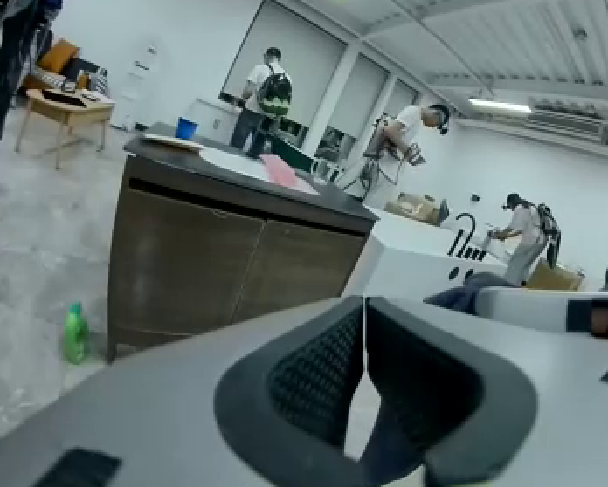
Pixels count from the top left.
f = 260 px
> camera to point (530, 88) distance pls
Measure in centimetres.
232.1 cm.
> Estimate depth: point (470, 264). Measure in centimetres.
166.5 cm.
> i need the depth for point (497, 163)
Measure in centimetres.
400.9 cm.
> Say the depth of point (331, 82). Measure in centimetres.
384.5 cm.
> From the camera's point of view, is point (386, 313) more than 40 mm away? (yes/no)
Yes.
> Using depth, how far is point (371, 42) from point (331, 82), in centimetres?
99.0 cm.
